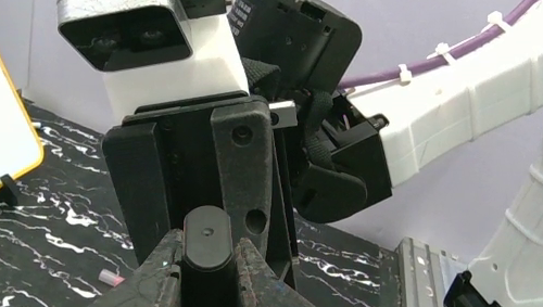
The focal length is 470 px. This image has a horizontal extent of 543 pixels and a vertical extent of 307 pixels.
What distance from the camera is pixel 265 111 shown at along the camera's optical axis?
17.8 centimetres

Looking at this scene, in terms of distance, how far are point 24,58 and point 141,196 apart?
30.83 inches

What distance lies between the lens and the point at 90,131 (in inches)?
29.70

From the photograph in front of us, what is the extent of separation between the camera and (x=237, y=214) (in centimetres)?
17.8

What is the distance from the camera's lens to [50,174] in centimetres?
61.8

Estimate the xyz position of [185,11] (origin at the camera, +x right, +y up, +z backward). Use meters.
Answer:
(-0.032, 0.052, -0.175)

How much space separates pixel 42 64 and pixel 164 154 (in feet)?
2.565

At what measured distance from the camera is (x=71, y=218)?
55.7 centimetres

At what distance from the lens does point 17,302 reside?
16.74 inches

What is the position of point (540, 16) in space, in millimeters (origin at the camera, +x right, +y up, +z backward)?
(174, 89, -334)

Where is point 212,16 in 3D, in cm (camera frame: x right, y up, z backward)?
(-2.3, 5.3, -18.4)

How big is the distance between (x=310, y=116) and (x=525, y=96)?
0.496 feet

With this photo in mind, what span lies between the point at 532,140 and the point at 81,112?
2.431ft

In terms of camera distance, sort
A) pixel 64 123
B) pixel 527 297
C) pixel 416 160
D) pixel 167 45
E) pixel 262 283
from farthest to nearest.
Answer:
pixel 64 123 → pixel 527 297 → pixel 416 160 → pixel 167 45 → pixel 262 283

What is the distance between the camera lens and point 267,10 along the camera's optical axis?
248 millimetres

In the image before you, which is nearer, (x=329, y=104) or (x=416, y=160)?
(x=329, y=104)

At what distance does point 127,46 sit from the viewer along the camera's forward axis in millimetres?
173

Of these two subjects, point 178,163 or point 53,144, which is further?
point 53,144

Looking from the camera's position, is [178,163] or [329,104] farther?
[329,104]

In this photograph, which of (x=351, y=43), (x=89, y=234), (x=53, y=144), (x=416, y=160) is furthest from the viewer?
(x=53, y=144)

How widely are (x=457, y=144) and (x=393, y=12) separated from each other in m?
0.423

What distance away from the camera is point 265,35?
252mm

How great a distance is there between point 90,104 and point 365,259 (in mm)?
556
